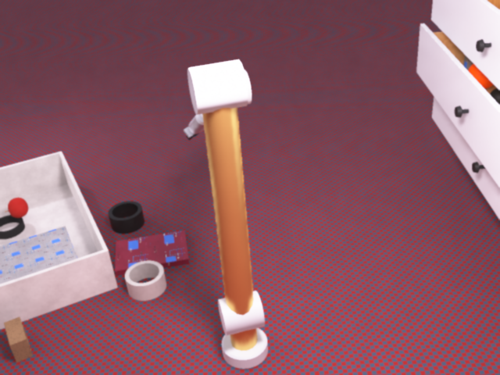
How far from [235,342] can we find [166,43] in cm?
221.4

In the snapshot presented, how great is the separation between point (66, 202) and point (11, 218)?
0.168 metres

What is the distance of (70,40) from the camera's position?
332.2cm

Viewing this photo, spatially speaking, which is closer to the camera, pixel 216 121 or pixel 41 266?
pixel 216 121

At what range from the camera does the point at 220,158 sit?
3.301 ft

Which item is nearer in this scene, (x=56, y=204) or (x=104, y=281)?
(x=104, y=281)

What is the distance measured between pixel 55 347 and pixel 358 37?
2.206 m

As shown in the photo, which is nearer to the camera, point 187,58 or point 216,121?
point 216,121

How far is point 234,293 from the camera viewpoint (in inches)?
46.54

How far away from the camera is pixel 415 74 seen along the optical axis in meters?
2.549

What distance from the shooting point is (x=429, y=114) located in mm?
2223

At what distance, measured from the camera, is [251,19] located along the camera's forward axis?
3387mm

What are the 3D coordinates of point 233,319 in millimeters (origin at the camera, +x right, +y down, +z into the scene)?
(-34, 267, 1213)

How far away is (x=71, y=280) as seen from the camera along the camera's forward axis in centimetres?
145.8

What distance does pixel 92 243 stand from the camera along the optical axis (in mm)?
1694

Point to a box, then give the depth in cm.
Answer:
(18, 339), 132.3 cm

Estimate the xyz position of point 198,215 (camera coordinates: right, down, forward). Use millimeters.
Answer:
(-154, 82, 1778)

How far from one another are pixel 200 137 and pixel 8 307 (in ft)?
3.260
